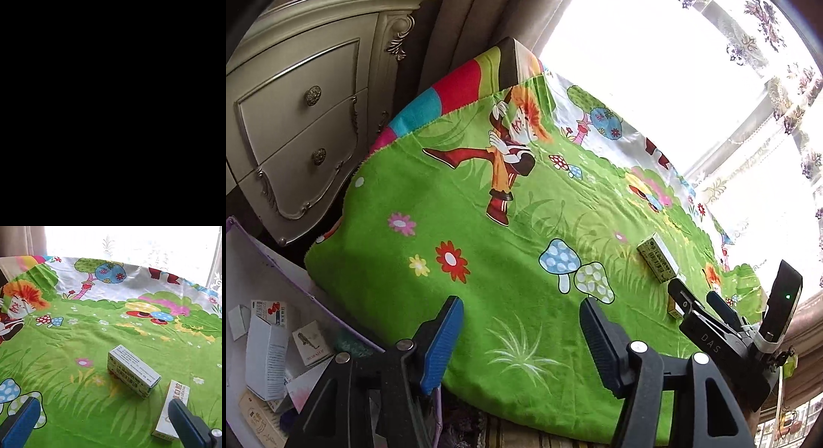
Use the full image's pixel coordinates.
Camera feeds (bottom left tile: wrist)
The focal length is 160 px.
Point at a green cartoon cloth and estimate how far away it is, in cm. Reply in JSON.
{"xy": [76, 425], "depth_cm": 16.8}
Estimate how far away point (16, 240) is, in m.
0.304
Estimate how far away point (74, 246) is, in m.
0.477
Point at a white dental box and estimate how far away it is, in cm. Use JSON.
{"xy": [163, 421], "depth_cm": 15.9}
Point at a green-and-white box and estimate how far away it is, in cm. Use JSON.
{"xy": [133, 371], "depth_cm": 18.7}
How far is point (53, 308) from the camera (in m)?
0.353
